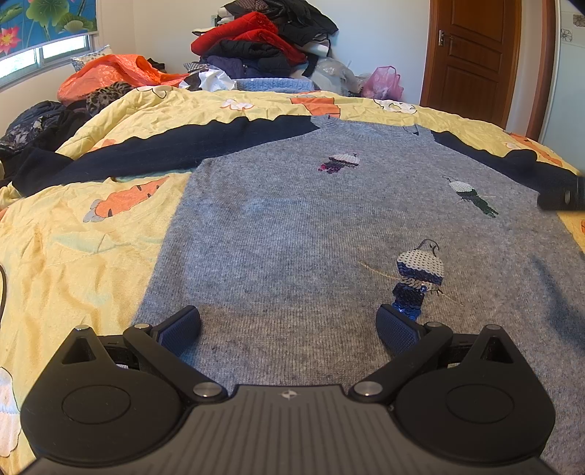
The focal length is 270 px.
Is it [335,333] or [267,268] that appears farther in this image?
[267,268]

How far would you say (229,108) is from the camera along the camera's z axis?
420 millimetres

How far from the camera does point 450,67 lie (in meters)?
1.575

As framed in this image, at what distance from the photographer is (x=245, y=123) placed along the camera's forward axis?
1.197ft

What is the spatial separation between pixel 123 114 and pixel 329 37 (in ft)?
6.422

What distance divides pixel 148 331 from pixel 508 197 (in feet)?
1.190

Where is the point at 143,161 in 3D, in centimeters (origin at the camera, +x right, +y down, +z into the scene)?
(-17.6, -10.0, 28.9)

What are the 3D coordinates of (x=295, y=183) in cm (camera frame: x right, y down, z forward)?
(0.6, -5.4, 24.2)

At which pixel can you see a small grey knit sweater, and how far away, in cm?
(293, 227), 19.5 cm

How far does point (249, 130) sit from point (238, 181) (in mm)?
141

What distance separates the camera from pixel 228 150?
0.299m

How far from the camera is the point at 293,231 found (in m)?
0.192

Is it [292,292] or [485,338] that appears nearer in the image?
[485,338]

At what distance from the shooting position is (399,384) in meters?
0.060

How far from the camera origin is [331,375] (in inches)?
4.57

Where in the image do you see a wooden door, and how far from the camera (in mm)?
[475, 55], 1431 mm

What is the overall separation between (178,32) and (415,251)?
2675mm

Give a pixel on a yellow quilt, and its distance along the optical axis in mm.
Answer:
(73, 256), 175 mm

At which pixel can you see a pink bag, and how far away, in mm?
(384, 82), 1590 mm

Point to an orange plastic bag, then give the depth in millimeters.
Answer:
[110, 73], 590 millimeters

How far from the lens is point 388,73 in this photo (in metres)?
1.547
